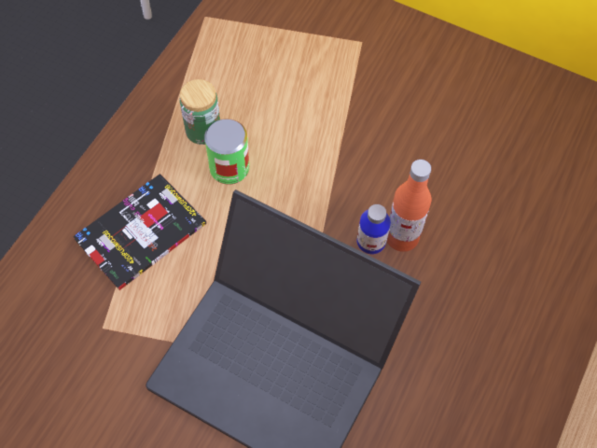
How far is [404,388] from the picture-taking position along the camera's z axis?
1328mm

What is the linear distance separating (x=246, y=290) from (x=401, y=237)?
0.912 feet

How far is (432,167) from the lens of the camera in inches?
60.05

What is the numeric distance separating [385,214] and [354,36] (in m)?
0.480

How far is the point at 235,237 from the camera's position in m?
1.324

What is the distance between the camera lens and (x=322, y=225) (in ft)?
4.805

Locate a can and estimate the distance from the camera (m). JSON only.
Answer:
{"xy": [228, 151], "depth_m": 1.405}

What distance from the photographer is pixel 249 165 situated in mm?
1514

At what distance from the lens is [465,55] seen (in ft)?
5.412

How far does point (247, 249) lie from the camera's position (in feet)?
4.350

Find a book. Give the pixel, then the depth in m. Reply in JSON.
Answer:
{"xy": [139, 231], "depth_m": 1.442}

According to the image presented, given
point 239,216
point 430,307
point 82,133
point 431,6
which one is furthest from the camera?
point 82,133

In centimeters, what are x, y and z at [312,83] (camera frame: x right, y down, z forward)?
(2.8, -27.6, 161.1)

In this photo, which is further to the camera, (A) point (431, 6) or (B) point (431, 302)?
(A) point (431, 6)

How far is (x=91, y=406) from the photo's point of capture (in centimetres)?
130.8

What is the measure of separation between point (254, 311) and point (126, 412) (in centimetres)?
26.0

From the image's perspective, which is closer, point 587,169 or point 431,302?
point 431,302

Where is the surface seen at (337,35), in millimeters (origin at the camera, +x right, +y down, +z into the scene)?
(79, -382, 1669)

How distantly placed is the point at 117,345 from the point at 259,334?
0.777 feet
